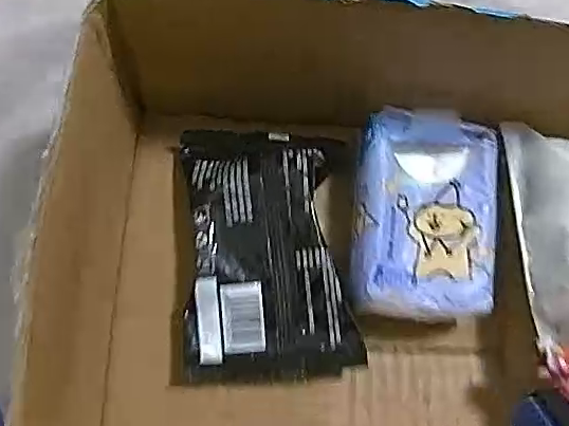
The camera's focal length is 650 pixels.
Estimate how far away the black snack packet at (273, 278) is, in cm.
31.8
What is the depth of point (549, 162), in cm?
30.3
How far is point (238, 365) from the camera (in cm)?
29.6
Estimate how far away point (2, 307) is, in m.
0.308
